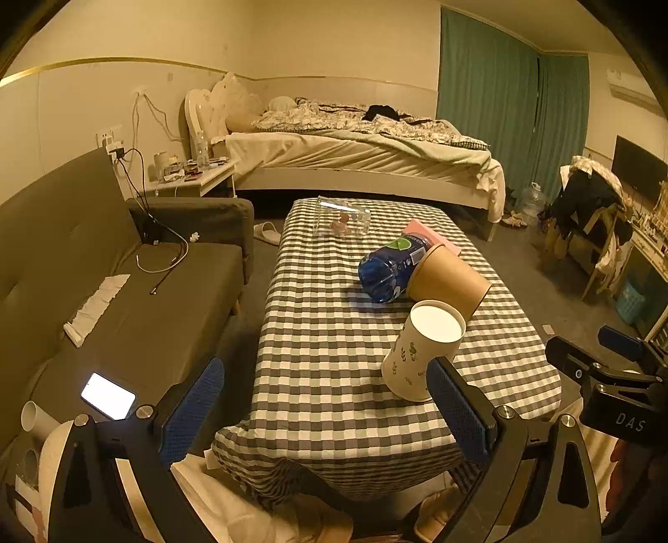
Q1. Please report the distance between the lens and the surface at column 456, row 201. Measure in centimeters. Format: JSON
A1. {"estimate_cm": 147.4}

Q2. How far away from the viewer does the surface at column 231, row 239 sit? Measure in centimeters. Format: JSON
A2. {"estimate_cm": 86.5}

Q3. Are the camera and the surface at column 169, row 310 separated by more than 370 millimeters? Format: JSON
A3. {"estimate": true}

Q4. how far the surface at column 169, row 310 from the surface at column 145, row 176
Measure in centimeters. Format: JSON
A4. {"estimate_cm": 89.9}

